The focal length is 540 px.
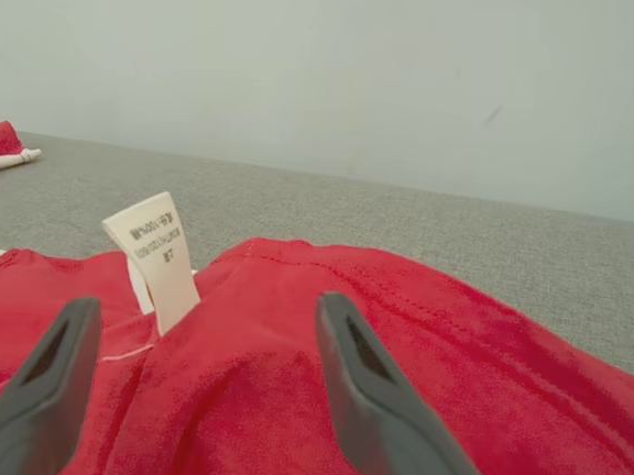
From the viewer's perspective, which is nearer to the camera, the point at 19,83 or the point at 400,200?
the point at 400,200

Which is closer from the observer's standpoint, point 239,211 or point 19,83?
point 239,211

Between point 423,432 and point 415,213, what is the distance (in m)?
0.27

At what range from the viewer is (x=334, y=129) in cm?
55.9

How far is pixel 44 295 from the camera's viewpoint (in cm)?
22.0

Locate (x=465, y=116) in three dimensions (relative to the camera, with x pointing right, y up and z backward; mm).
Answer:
(125, 104, -511)

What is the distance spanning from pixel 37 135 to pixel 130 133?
0.17 m

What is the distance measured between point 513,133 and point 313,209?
0.24m

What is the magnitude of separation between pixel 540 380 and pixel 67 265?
22.0 cm

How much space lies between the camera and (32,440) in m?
0.07

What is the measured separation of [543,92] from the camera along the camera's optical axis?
0.48 m

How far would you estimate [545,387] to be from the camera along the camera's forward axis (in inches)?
6.21

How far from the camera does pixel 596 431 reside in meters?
0.15

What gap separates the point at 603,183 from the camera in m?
0.50

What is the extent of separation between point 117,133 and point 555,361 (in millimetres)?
612

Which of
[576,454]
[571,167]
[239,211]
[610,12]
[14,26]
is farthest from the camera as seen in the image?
[14,26]

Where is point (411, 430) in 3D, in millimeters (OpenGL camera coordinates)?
(14, -29, -81)

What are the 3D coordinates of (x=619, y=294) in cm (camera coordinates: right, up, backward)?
(13.7, -2.7, -27.0)

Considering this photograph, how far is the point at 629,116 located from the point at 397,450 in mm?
468

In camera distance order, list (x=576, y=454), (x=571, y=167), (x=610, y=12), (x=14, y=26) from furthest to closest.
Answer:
(x=14, y=26), (x=571, y=167), (x=610, y=12), (x=576, y=454)

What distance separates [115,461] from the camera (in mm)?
119

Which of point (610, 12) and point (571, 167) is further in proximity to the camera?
point (571, 167)

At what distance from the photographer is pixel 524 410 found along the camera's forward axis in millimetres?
155
